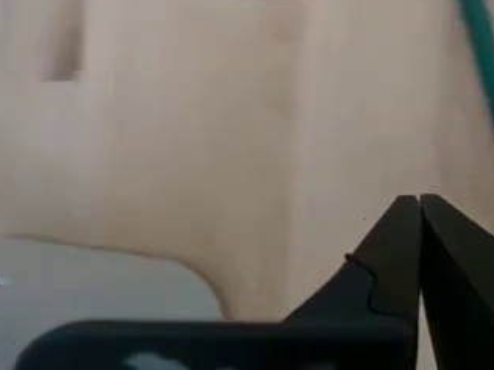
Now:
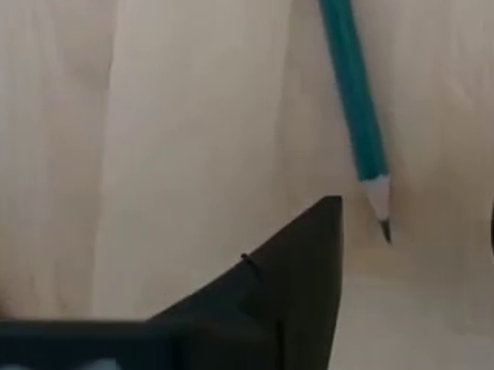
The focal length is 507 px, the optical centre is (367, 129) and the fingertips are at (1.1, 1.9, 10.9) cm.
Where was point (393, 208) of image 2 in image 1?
out of view
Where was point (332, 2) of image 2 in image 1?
[478, 33]
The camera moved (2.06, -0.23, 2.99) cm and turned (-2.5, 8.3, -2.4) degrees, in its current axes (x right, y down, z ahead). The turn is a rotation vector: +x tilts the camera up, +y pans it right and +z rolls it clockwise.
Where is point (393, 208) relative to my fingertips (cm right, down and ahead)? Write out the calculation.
In image 1: out of view, so can't triangulate
Depth ≈ 11.9 cm
Right of the camera = (x − centre x) × depth / focal length = (393 − 367) × 11.9 / 507 = 0.6 cm
Down from the camera = (y − centre y) × depth / focal length = (208 − 129) × 11.9 / 507 = 1.9 cm
Offset = (right, down, depth) − fingertips = (0.6, 1.9, 11.9) − (1.1, 1.9, 10.9) = (-0.5, 0.0, 1.0) cm
Would the fingertips close on that exact spot? maybe
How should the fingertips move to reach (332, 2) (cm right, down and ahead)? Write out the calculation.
In image 1: (478, 33)
Lens distortion: small
With the camera's turn undone = (478, 33) rotated by (2.5, -8.3, 2.4) degrees = (408, 15)
Shift in x = 408 − 332 = 76 px
Pixels from centre = 408 − 367 = 41 px
Depth = (focal length × move right − pixels from centre × move ahead) / shift = (507 × 2.06 − 41 × 2.99) / 76 = (1044.42 − 122.59) / 76 = 921.83 / 76 = 12.1 cm
Right of the camera = (x − centre x) × depth / focal length = (332 − 367) × 12.1 / 507 = -0.8 cm
Down from the camera = (y − centre y) × depth / focal length = (2 − 129) × 12.1 / 507 = -3.0 cm
Offset = (right, down, depth) − fingertips = (-0.8, -3.0, 12.1) − (1.1, 1.9, 10.9) = (-1.9, -4.9, 1.2) cm
Would the fingertips close on that exact spot? no
